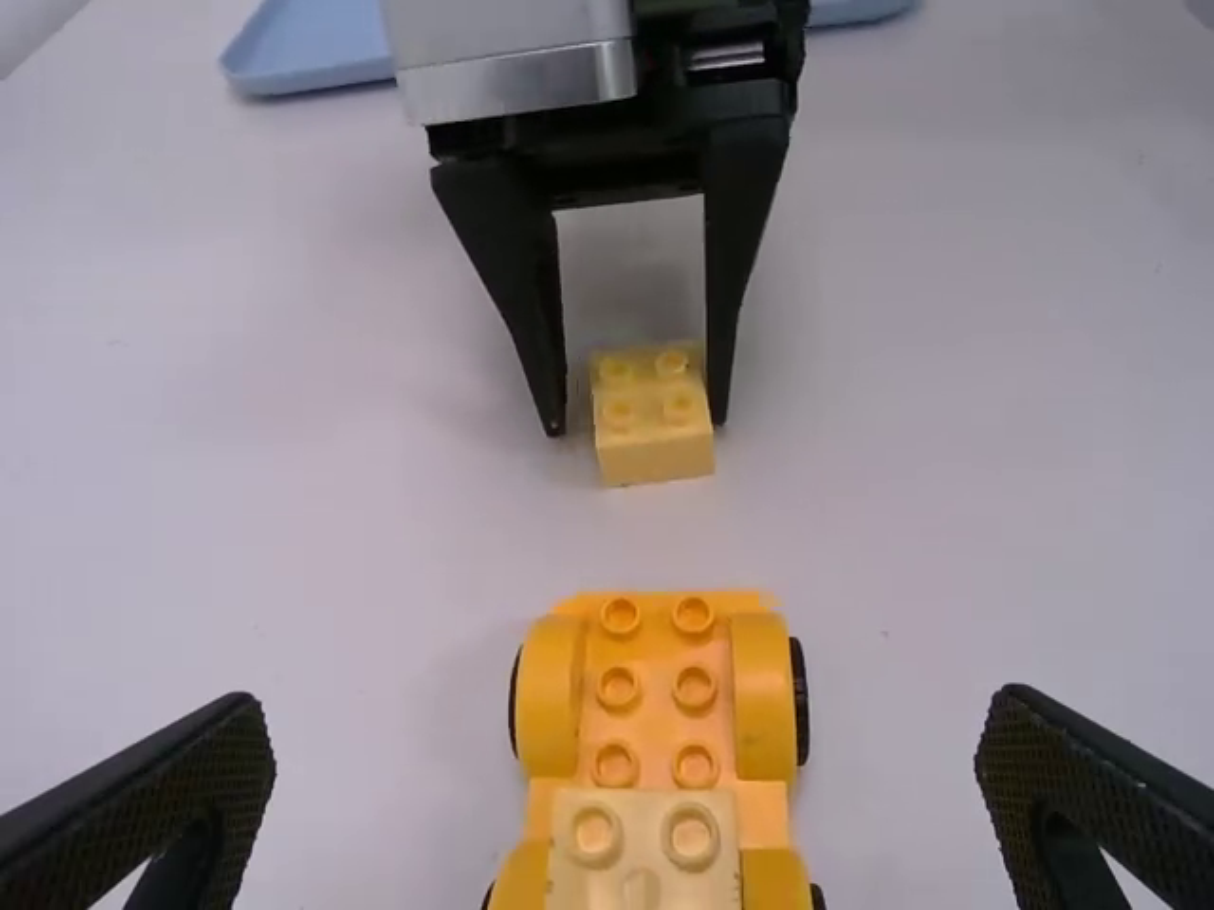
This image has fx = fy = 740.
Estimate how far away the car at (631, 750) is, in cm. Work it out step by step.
True span ≈ 5.7 cm
Opposite edges: (515, 750), (803, 750)
Apparent span = 803 - 515 = 288 px
Depth = focal length · true span / apparent span = 740 · 5.7 / 288 = 14.6 cm
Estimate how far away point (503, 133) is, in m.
0.179
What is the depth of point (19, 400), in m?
0.273
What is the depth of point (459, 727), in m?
0.178
